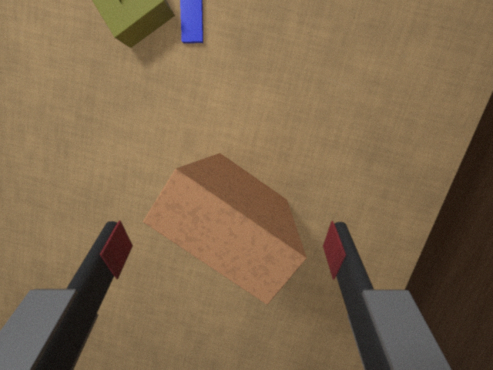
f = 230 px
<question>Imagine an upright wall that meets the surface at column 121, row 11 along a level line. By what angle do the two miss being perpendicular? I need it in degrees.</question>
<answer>0</answer>
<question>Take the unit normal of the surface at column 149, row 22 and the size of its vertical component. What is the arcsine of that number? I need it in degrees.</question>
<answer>0</answer>
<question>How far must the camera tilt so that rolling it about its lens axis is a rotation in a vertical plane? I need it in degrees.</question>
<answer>78</answer>
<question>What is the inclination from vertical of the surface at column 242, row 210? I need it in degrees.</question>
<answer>1</answer>
